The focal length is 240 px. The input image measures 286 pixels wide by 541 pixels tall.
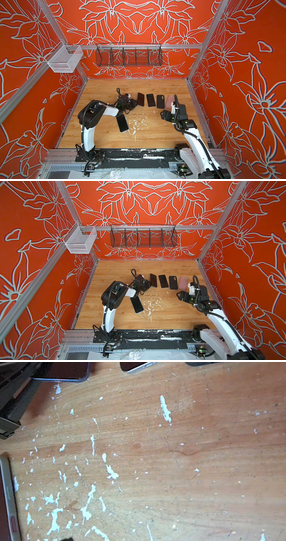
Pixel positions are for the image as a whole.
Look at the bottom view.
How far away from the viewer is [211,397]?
212mm

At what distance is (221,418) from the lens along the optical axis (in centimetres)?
20.6

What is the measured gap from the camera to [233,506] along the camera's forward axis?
19.9cm

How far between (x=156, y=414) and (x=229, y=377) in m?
0.082

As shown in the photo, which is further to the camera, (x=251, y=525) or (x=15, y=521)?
(x=15, y=521)

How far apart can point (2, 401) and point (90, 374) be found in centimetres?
9.5

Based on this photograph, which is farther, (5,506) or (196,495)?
(5,506)

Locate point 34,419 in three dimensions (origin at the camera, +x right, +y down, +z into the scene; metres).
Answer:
(-0.150, -0.045, 0.366)

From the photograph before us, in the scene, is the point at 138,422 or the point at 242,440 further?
the point at 138,422

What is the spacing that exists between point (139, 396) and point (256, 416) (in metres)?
0.125

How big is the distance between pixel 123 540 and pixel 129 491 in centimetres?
4.6

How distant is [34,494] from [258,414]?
302mm

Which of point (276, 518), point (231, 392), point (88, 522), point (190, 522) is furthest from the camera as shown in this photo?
point (88, 522)

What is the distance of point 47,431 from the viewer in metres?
0.348

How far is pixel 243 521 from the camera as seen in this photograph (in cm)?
19.4

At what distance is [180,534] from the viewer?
8.93 inches

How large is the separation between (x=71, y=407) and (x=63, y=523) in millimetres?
132

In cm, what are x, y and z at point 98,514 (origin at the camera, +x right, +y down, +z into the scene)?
(-4.6, 6.2, 28.7)

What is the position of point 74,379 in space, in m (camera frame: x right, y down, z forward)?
(-0.081, -0.083, 0.297)

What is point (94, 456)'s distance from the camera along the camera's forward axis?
0.295 metres

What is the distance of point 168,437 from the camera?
23.7 centimetres

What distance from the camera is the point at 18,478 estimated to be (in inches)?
14.93

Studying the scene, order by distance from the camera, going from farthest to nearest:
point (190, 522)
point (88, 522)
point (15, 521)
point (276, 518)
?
1. point (15, 521)
2. point (88, 522)
3. point (190, 522)
4. point (276, 518)
